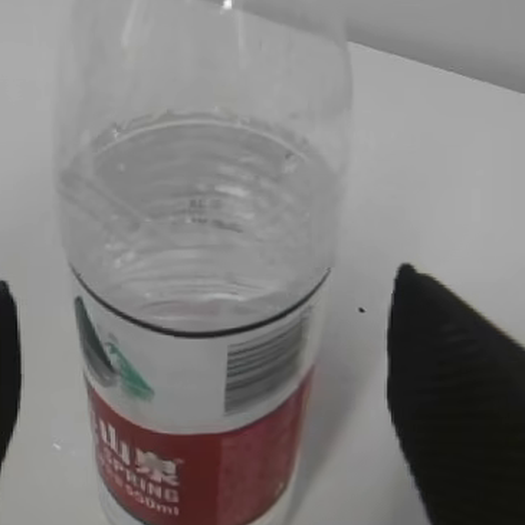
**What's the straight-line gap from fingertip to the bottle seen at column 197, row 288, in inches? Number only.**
0.5

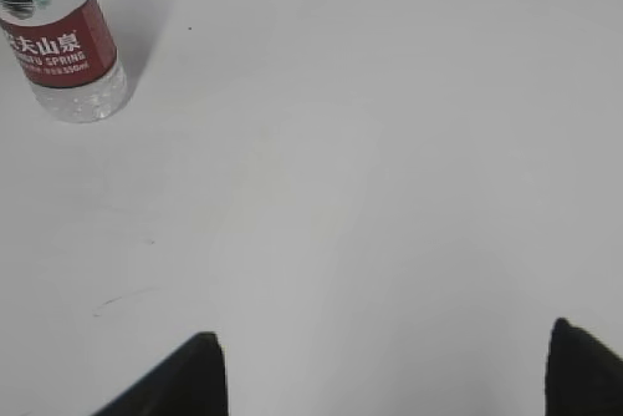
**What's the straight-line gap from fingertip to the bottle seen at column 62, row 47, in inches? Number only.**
13.4

